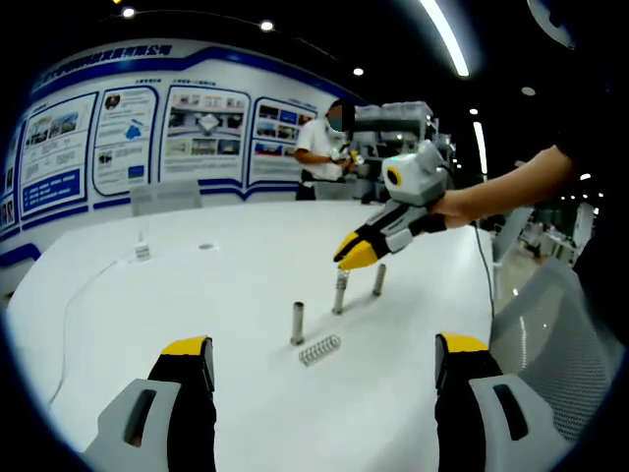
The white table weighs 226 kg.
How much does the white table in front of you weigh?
The white table weighs 226 kg.
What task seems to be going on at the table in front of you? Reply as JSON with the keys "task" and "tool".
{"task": "placing springs onto upright metal pins", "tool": "hand-held gripper with yellow tips"}
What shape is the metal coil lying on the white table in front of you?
A helix, like a cylinder
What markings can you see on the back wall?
The white wall has blue bands, Chinese lettering and blue-framed panels with pictures and text.
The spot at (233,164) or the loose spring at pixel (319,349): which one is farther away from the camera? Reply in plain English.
It's the spot at (233,164).
